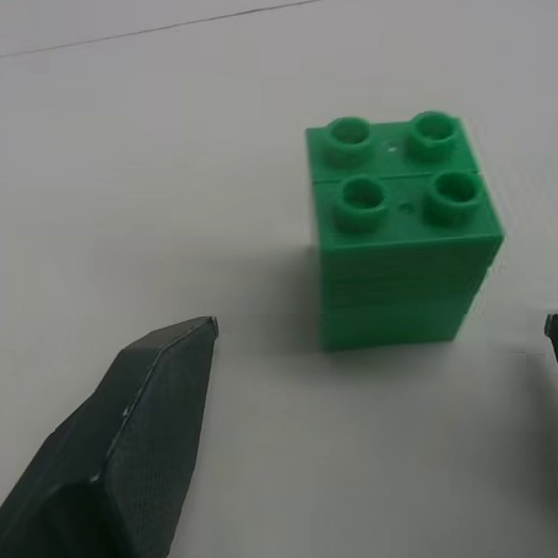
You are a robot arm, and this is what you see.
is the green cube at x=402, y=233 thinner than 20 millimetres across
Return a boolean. false
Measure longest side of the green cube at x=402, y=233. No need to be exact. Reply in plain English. Based on the photo, the length of the green cube at x=402, y=233 is estimated at 48 millimetres.
